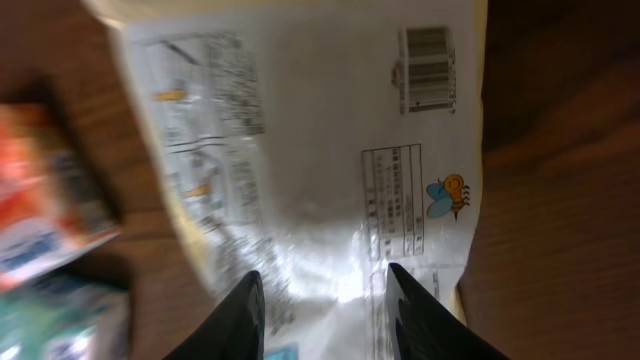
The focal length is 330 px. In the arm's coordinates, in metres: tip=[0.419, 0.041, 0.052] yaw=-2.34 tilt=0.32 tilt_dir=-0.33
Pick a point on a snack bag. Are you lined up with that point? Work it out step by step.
Snack bag: at (56, 224)
Going straight down, the gripper lands at: (326, 262)
Gap right in the picture ≈ -0.122 m
Gap up in the picture ≈ 0.007 m
Picture right, in the arm's axes = (cos(yaw), sin(yaw)) = (cos(-2.34), sin(-2.34)) = (-0.696, -0.718)
Picture up, in the arm's axes = (-sin(yaw), cos(yaw)) = (0.718, -0.696)
Move = gap right × picture right + gap up × picture up = -0.122 × (-0.696, -0.718) + 0.007 × (0.718, -0.696) = (0.090, 0.083) m
New position = tip + move = (0.419, 0.041) + (0.090, 0.083) = (0.509, 0.124) m
Length of the move = √(0.090² + 0.083²) = 0.122 m
Lined up (within 0.02 m)? 0.122 ≥ 0.02, so no
